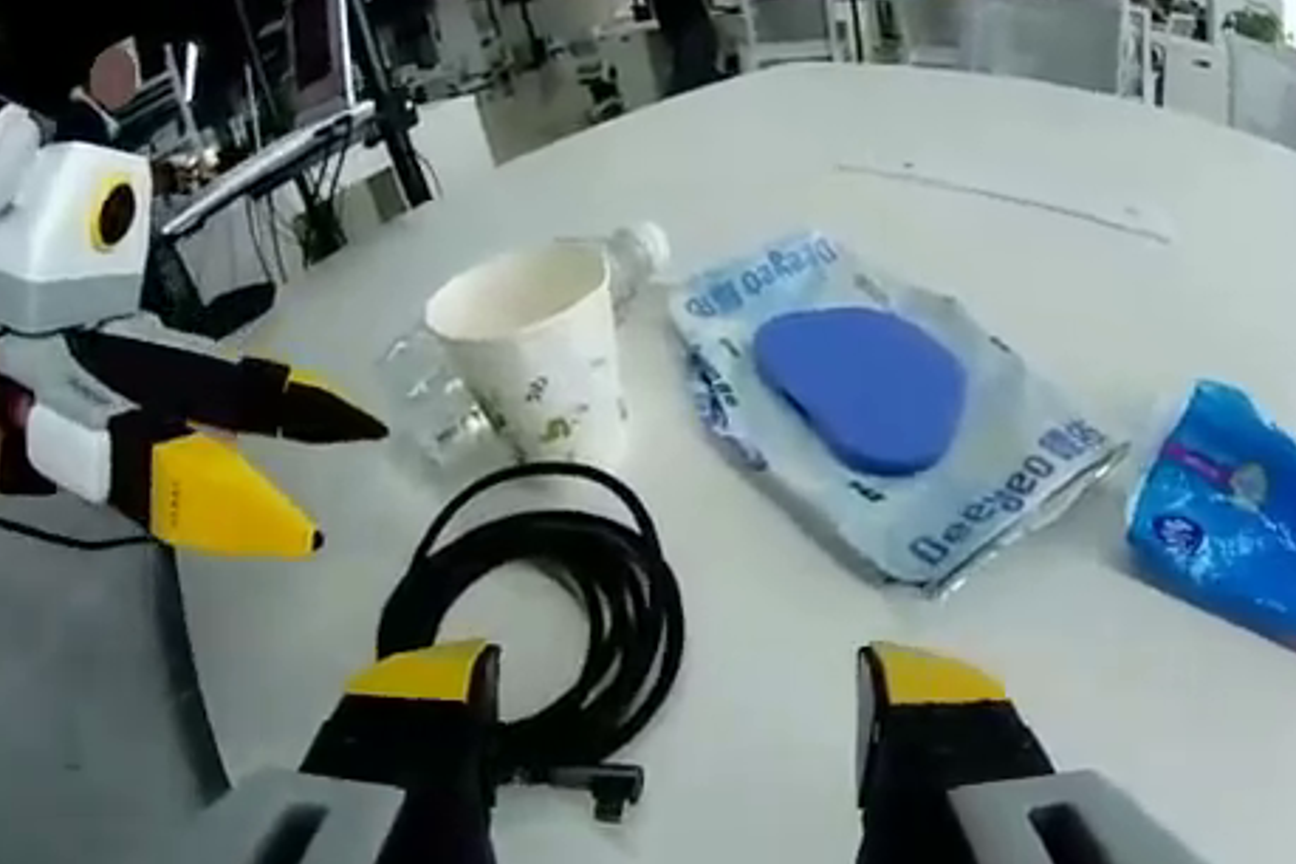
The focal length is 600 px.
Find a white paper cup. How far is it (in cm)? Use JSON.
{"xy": [560, 360], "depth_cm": 19.4}
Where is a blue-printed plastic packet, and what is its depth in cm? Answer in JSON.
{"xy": [1029, 450], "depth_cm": 17.8}
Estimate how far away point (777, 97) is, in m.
0.77
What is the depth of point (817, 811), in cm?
12.2
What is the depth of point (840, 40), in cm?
248.7
